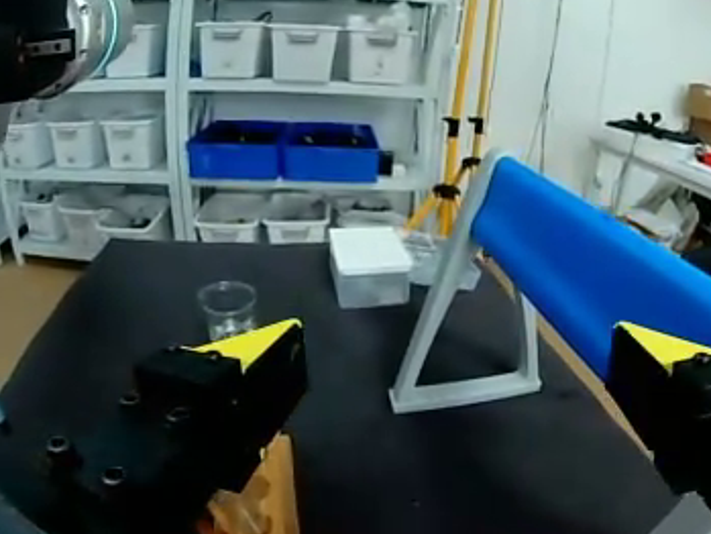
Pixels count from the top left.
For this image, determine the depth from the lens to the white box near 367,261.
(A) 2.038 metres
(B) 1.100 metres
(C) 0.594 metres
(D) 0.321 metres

C

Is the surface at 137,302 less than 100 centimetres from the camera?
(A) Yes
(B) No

A

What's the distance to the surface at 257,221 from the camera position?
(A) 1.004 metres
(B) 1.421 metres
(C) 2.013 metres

C

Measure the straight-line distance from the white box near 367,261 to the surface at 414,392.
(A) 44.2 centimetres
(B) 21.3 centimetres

B

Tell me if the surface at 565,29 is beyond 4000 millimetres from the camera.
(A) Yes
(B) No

B

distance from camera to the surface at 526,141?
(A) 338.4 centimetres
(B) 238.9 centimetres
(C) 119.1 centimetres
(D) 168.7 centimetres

B

